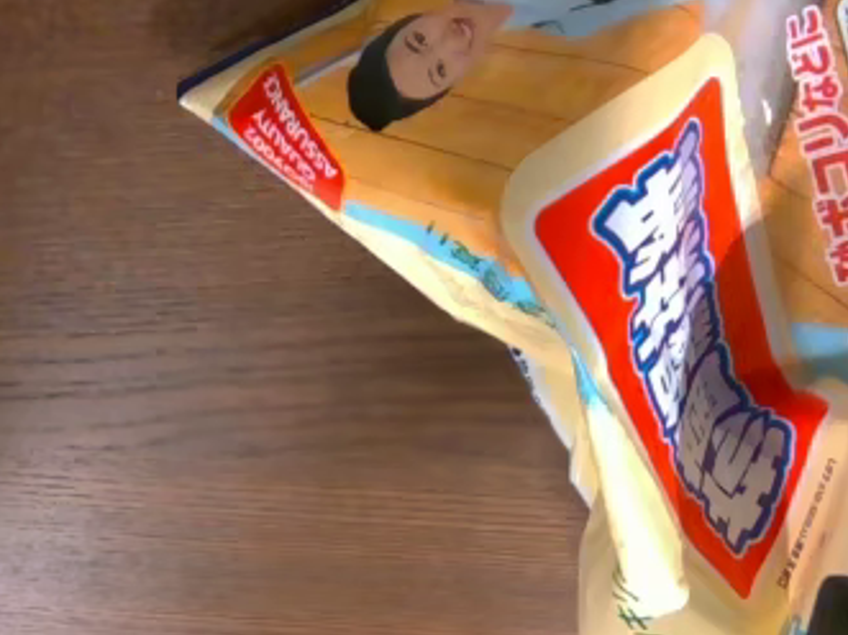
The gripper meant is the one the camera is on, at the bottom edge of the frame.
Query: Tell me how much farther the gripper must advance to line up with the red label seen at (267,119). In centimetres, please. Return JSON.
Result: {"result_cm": 7.9}
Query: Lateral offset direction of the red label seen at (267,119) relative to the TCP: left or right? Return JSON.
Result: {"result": "left"}
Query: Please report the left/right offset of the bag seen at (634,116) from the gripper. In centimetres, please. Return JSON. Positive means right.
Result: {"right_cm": 3.5}
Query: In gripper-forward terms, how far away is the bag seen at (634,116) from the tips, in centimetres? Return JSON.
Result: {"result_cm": 5.4}
